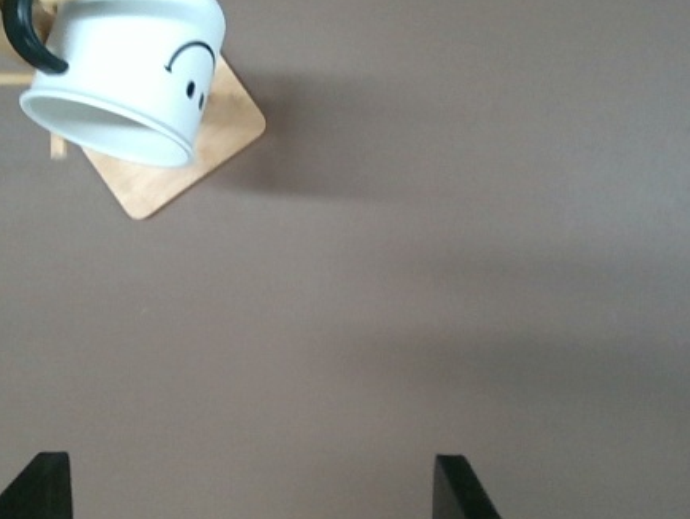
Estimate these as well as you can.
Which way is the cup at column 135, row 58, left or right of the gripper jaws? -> Left.
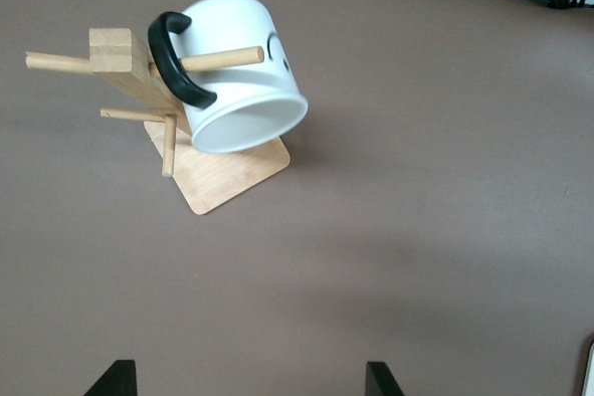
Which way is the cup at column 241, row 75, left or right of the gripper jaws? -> Left.
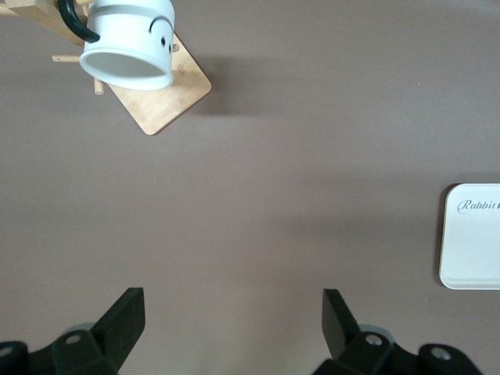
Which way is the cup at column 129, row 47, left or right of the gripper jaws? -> Left.
